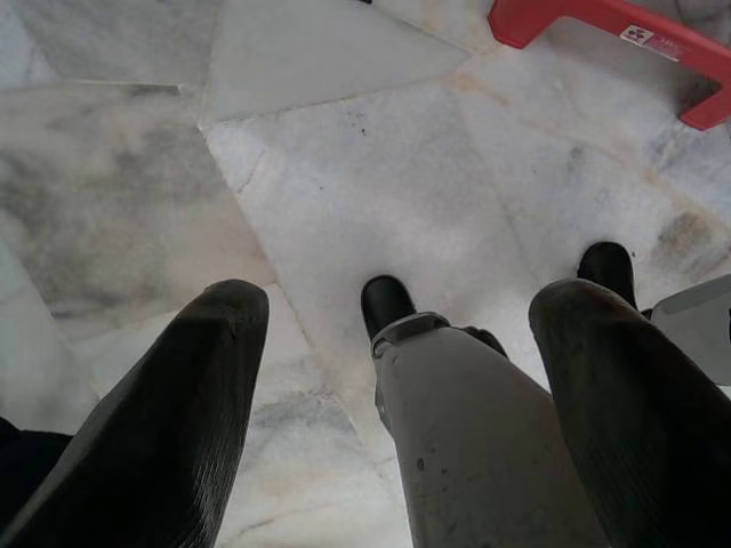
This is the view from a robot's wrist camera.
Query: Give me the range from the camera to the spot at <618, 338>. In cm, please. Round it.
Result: 8 cm
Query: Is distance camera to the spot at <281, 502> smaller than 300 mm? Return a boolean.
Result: false
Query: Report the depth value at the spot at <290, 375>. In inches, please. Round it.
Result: 25 in
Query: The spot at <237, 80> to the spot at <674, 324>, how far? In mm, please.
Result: 570 mm
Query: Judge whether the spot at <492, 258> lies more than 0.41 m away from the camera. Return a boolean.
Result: true
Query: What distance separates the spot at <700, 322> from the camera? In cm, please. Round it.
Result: 38 cm
